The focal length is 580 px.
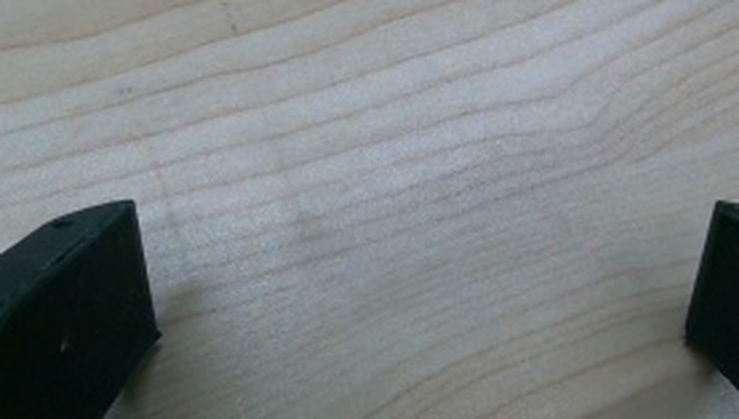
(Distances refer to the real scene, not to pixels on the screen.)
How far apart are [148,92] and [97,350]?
2.85 inches

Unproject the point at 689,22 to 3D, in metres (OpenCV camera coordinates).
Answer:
(0.080, -0.046, 0.144)

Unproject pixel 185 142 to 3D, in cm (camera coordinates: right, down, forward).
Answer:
(-4.0, -1.4, 12.9)

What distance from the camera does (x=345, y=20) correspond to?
5.53 inches

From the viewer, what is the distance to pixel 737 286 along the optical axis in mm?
85

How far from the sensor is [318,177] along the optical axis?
12.8cm

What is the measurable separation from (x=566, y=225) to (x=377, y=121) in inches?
1.89

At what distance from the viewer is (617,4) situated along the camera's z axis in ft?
0.476

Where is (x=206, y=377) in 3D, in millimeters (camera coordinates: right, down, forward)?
(-33, 34, 115)

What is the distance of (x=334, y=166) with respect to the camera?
0.129 m

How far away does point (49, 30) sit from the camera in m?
0.136

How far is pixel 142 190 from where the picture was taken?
12.6 centimetres

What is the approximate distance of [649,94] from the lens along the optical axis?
13.7 centimetres

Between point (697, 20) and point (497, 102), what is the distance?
0.057 m

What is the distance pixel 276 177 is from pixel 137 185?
0.097 feet

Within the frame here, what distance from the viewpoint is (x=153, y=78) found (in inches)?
5.25

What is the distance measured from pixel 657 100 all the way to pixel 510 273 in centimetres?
5.7

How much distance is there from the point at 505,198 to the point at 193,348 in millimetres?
73
